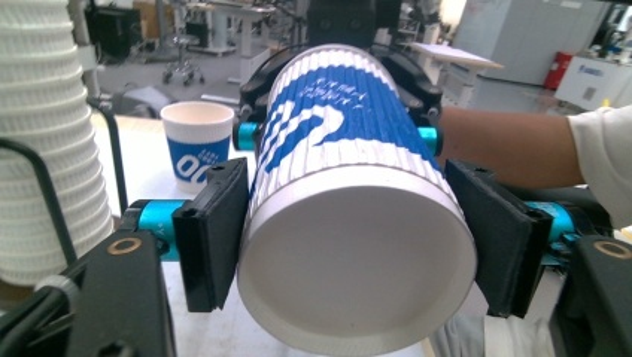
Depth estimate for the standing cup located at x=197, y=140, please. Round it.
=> Depth: 35 centimetres.
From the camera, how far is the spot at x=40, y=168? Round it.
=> It's 19 centimetres away.
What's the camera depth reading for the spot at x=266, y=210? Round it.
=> About 7 centimetres from the camera.
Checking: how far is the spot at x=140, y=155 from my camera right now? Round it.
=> Roughly 45 centimetres from the viewpoint.
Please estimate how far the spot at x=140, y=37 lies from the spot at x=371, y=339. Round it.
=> That's roughly 448 centimetres.
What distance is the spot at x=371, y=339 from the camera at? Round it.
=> About 9 centimetres from the camera.
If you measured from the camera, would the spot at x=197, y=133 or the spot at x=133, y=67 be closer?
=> The spot at x=197, y=133, I think.
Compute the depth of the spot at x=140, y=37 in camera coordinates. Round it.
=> 371 centimetres.
